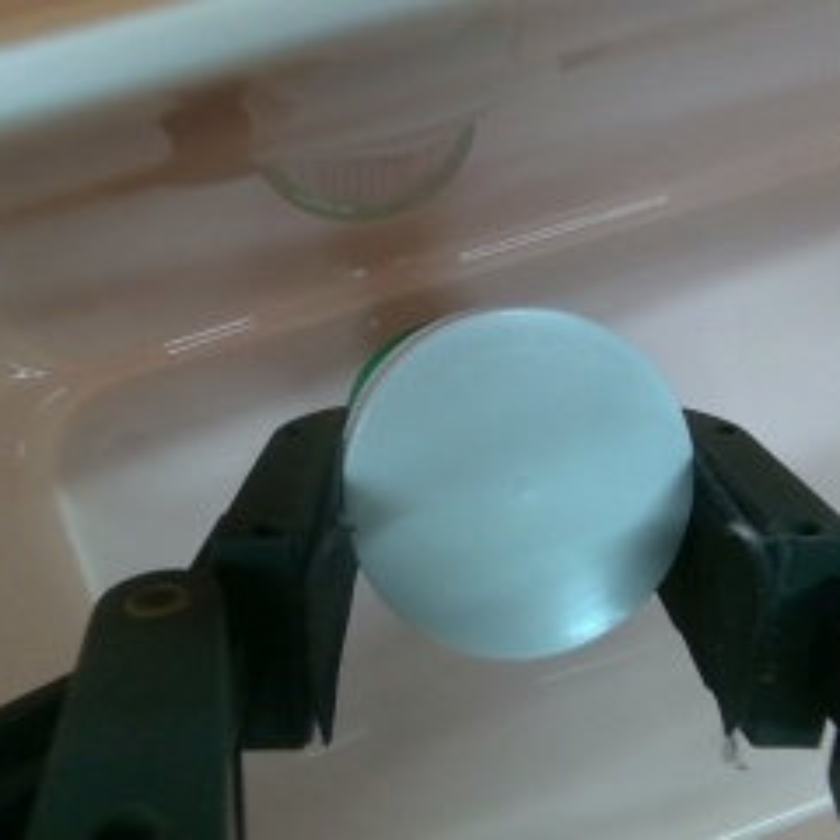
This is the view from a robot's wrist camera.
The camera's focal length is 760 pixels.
**Question:** Measure the width of the pale round disc from the image. Give it in cm. Answer in a sentence.
**Answer:** The pale round disc is approximately 4.0 cm in width.

**Question:** Let me know the depth of the pale round disc. Give it in cm. Answer in a sentence.
**Answer:** The distance from the camera to the pale round disc comes out to 8.5 cm.

